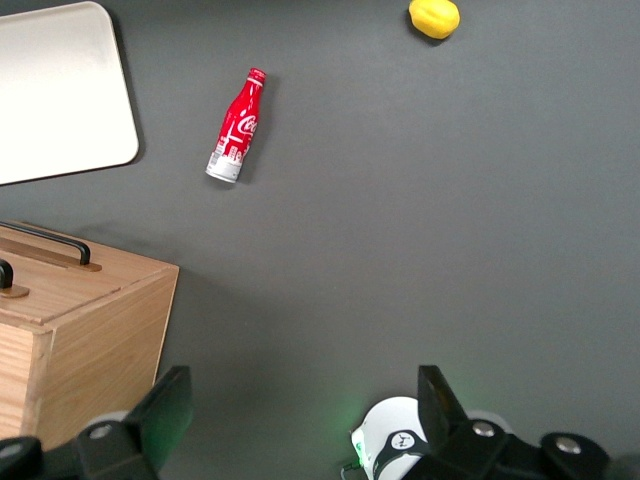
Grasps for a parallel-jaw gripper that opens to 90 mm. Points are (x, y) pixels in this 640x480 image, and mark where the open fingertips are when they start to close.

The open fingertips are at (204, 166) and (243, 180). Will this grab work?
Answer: No

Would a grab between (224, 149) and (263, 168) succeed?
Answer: No

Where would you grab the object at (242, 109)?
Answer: [[221, 118], [260, 133]]

